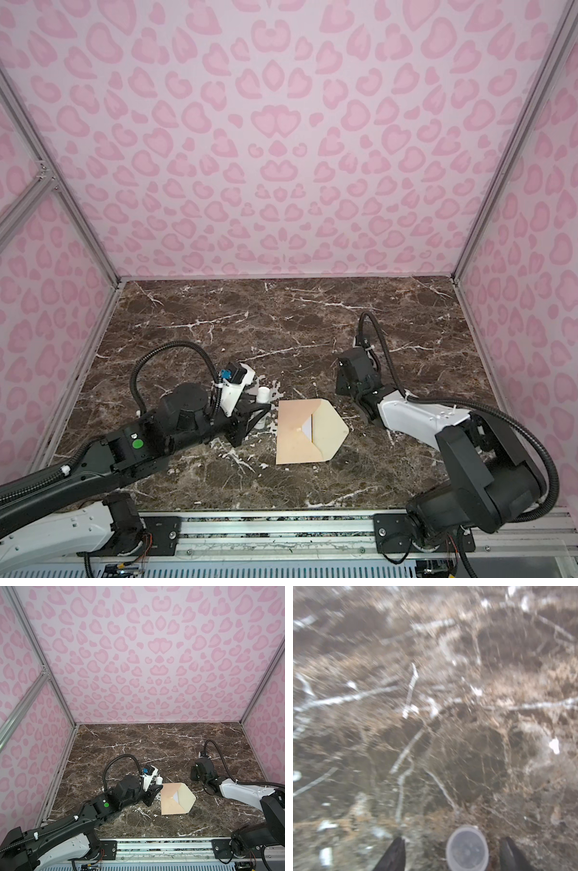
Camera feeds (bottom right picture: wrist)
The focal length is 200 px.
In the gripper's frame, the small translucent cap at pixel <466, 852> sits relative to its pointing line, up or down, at 1.9 inches down.
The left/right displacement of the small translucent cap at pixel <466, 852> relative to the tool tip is 0.5 inches right.
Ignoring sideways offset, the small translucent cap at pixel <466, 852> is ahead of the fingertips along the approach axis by 0.9 inches.
